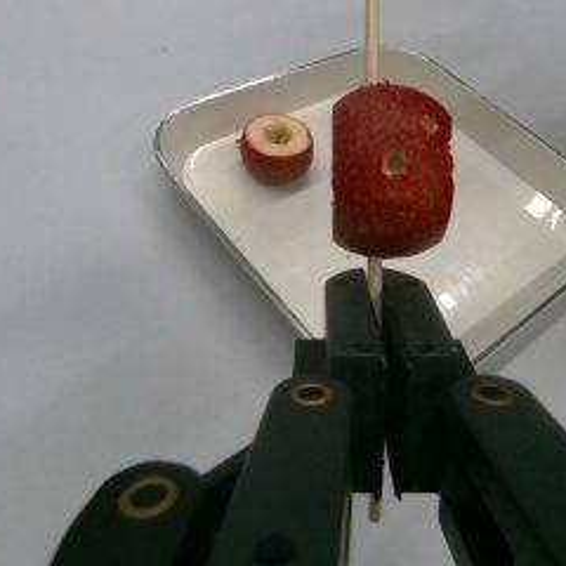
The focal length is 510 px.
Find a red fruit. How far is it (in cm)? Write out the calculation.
Position in the image: (392, 123)
Endpoints: (392, 86), (392, 255)
Apparent span = 255 - 86 = 169 px
Physical span ~ 2.9 cm
Depth = focal length * physical span / apparent span = 510 * 2.9 / 169 = 8.8 cm
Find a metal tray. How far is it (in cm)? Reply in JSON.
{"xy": [536, 220], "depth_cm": 22.3}
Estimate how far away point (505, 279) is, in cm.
20.1
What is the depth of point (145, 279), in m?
0.180
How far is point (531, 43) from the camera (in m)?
0.324
